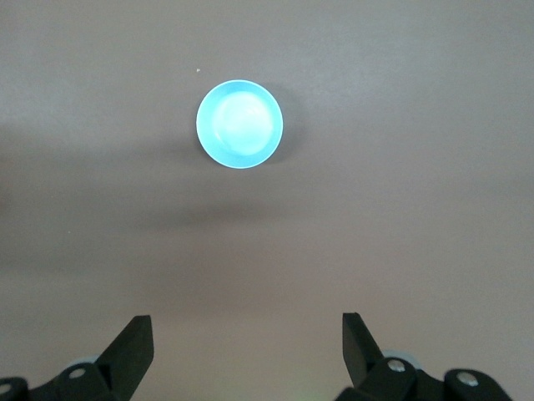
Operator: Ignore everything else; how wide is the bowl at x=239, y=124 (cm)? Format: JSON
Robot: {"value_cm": 12.4}
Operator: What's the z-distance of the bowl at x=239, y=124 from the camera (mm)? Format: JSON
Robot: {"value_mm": 484}
